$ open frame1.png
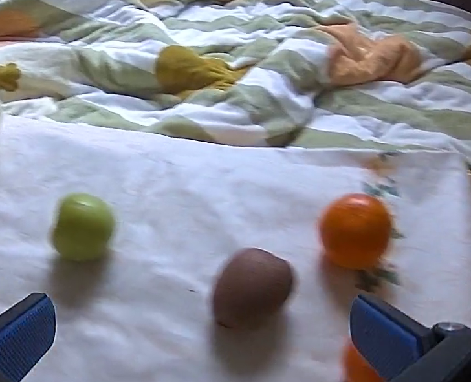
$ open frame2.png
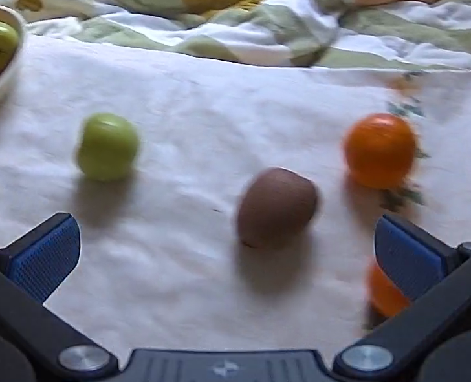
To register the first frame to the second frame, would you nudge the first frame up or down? up
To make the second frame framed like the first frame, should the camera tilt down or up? up
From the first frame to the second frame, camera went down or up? down
